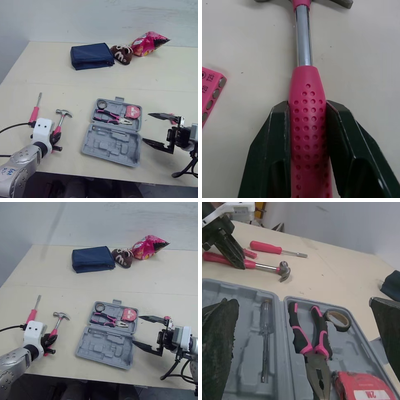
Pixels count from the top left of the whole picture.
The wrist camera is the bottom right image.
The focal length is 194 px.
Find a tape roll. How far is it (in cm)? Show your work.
Position in the image: (338, 319)
Opposite edges: (326, 310), (347, 329)
Apparent size = √((347 - 326)² + (329 - 310)²) = 28 px
Real size ≈ 4.5 cm
Depth = focal length × real size / apparent size = 194 × 4.5 / 28 = 31.2 cm
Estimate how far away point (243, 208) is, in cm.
32.7
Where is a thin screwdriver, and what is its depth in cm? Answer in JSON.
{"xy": [264, 332], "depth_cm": 23.6}
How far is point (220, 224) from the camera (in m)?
0.337
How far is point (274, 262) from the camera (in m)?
0.469
